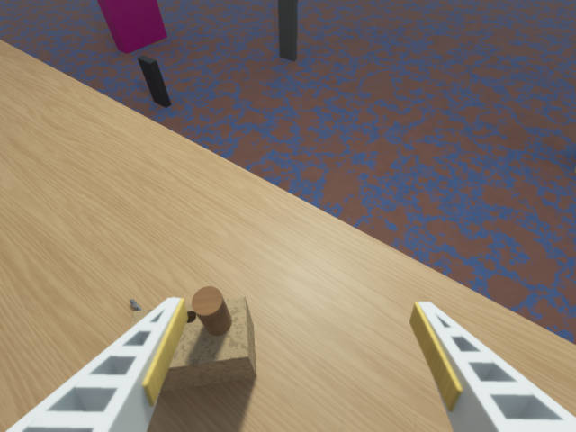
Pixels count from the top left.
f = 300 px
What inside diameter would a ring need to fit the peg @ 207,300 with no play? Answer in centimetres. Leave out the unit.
2

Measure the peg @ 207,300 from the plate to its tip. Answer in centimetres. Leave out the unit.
4

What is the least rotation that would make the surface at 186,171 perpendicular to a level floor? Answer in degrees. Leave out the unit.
90

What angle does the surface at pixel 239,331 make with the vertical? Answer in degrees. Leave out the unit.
90

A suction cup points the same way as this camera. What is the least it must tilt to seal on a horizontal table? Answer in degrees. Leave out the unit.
39

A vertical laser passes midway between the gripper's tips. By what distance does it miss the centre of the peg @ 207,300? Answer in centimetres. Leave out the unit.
7

